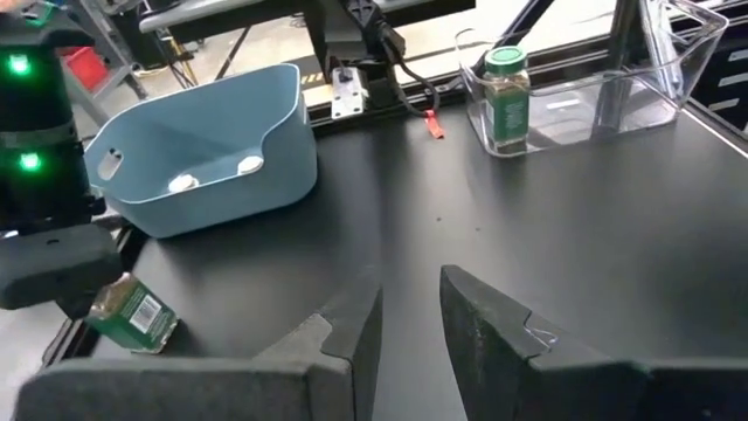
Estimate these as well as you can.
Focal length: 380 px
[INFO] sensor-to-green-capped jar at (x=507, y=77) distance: 1.4 feet
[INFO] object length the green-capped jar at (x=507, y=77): 0.4 feet
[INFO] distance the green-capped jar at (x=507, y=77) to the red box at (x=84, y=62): 10.7 feet
